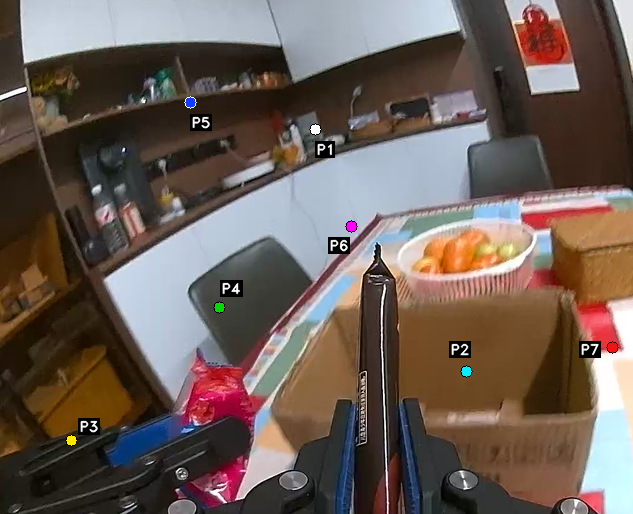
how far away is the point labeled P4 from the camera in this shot 94.7 centimeters
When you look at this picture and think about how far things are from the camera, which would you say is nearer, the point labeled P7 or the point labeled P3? the point labeled P3
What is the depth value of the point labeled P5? 160.7 centimeters
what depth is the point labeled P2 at 33.5 centimeters
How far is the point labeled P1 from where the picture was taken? 243.8 centimeters
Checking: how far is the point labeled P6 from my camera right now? 220.8 centimeters
